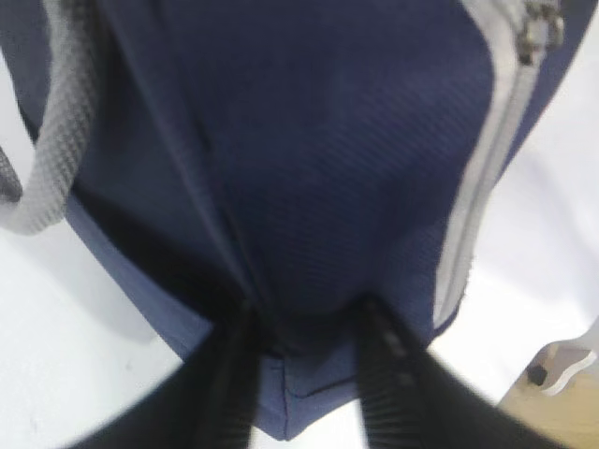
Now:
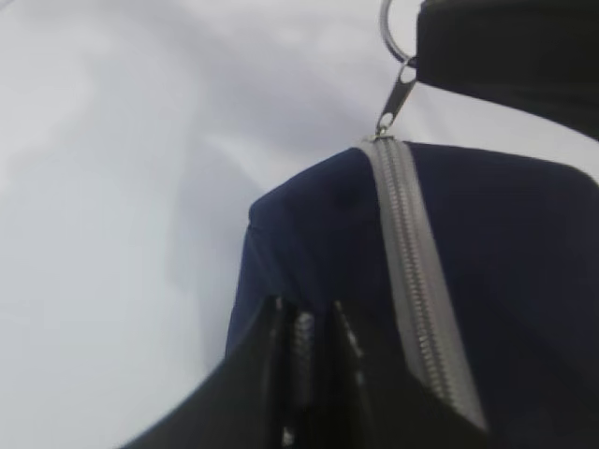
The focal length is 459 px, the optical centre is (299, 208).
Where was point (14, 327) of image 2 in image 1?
out of view
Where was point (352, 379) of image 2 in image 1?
on the gripper
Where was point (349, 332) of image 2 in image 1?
on the gripper
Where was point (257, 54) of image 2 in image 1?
out of view
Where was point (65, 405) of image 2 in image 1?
out of view
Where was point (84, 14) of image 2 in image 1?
out of view
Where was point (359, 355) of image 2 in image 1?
on the gripper
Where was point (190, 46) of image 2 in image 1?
out of view
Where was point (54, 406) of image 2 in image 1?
out of view
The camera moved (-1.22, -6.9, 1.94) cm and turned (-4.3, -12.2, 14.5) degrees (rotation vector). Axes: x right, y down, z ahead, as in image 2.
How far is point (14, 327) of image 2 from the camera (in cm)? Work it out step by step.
Match in image 1: out of view, so can't triangulate
Depth ~ 28.8 cm
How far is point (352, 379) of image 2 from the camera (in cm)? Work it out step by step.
Match in image 1: it moves with the camera, so can't triangulate
Depth ~ 8.1 cm
